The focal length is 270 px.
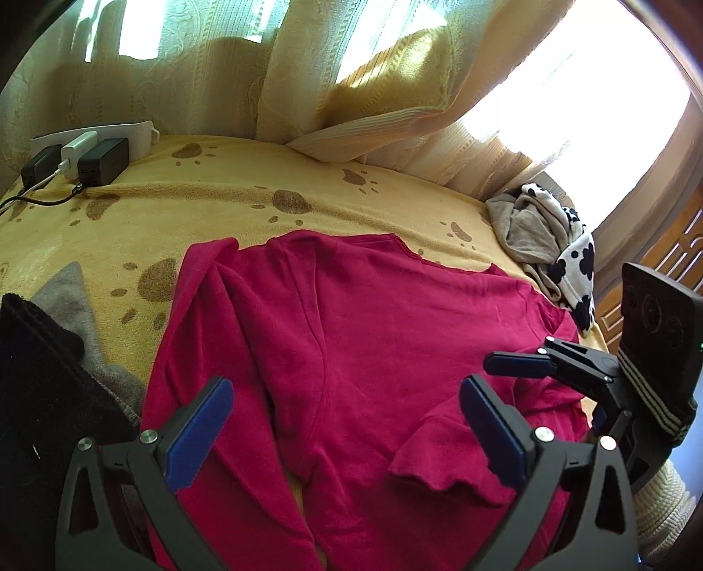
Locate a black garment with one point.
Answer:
(40, 374)

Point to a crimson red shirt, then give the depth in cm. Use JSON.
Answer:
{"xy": [352, 334], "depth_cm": 19.8}

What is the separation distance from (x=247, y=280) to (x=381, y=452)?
152mm

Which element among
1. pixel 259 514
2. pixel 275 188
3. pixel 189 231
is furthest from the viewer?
pixel 275 188

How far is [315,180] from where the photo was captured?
1.049 ft

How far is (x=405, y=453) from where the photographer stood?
5.93 inches

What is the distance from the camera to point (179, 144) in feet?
0.885

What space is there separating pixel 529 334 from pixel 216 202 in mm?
397

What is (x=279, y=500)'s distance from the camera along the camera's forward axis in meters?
0.105

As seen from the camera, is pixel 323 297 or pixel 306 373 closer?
pixel 306 373

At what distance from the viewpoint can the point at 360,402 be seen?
16.7cm

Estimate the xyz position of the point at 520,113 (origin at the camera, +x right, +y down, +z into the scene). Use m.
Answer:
(0.316, -0.339, 0.324)

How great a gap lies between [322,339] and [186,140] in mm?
339

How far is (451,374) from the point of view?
20.9cm

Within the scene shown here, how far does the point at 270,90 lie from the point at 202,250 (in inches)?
10.72

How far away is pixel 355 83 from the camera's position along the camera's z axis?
0.252m

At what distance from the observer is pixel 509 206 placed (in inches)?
17.57

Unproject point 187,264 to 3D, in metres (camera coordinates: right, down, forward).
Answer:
(-0.086, -0.019, 0.128)

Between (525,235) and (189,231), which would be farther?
(525,235)
